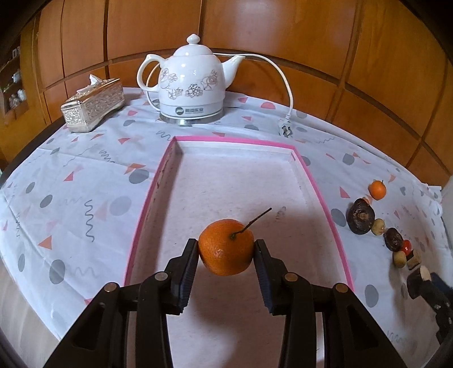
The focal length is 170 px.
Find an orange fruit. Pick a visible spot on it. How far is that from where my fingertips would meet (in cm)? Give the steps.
Where the fingertips would meet: pixel (224, 242), depth ~ 13.1 cm
Orange fruit: pixel (225, 256), depth ~ 9.9 cm
Forward = object depth - fingertip depth = 9.9 - 13.1 = -3.2 cm
Right of the fingertips ~ 0.1 cm
Down from the fingertips ~ 0.0 cm
Total distance = sqrt(forward**2 + right**2 + down**2) = sqrt((-3.2)**2 + 0.1**2 + 0.0**2) = 3.2 cm
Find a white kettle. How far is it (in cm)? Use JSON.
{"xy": [194, 81], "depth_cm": 26.8}
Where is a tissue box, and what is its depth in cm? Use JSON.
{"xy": [90, 104], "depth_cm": 28.3}
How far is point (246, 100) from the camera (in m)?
0.395
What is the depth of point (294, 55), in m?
0.295
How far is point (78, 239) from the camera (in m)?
0.146
